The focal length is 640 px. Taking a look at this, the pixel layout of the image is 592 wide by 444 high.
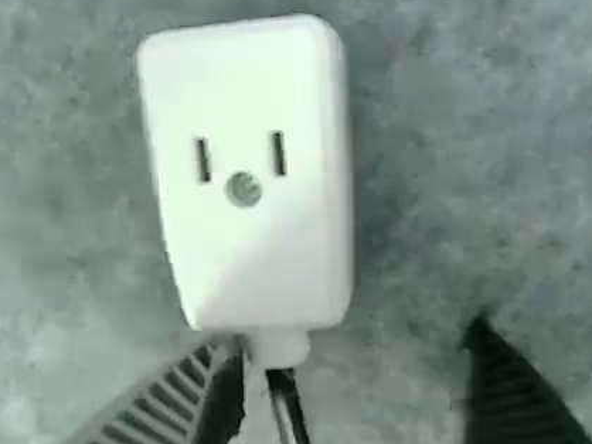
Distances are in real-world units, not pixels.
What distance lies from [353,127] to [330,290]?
28 millimetres

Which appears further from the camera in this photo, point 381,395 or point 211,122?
point 381,395

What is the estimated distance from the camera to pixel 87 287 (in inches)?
4.81

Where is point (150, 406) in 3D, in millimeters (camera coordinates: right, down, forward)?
(-23, 29, 101)

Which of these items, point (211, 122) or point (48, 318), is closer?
point (211, 122)

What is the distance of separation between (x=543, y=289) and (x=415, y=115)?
3.7 cm

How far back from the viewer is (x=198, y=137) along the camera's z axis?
0.098m

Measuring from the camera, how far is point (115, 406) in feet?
0.330

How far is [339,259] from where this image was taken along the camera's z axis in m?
0.100

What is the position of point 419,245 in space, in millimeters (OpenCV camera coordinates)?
(21, 4, 109)

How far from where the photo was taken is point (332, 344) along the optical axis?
4.58 inches

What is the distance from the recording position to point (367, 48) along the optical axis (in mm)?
104

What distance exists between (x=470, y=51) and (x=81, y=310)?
0.085 meters

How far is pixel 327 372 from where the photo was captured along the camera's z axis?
0.387ft

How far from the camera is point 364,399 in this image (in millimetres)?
118

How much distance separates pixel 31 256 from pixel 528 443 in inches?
3.66

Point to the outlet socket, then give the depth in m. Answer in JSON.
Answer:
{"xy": [247, 171], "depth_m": 0.098}
